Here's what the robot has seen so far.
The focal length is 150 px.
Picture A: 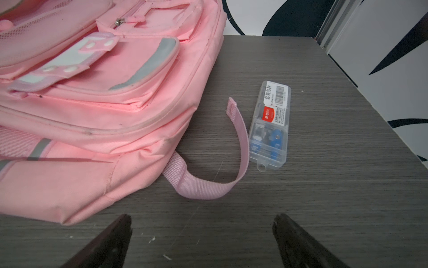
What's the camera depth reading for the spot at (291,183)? 6.1in
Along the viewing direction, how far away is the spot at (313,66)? 11.2in
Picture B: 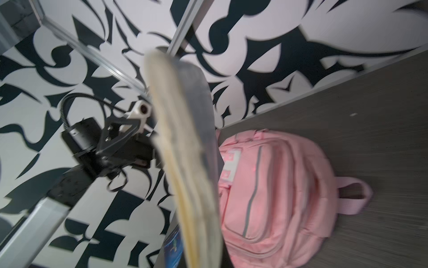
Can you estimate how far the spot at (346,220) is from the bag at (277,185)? 4.5in
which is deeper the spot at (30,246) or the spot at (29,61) The spot at (29,61)
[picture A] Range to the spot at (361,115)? 8.4in
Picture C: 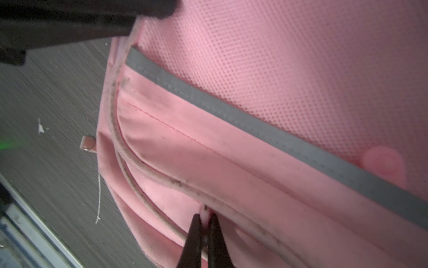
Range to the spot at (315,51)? 2.4in
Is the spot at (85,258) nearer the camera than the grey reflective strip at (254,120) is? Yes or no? No
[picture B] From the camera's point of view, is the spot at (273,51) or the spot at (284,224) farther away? The spot at (273,51)
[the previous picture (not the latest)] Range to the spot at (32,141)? 23.8in
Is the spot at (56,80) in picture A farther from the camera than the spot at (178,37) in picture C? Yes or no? Yes
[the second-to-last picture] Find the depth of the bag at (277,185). 12.6in
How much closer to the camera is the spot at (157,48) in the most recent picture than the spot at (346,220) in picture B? 7.5in
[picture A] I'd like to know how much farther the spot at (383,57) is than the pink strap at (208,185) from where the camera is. 5.4in
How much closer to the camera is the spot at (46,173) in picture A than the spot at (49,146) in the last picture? 3.6in
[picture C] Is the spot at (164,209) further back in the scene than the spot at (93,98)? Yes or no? No
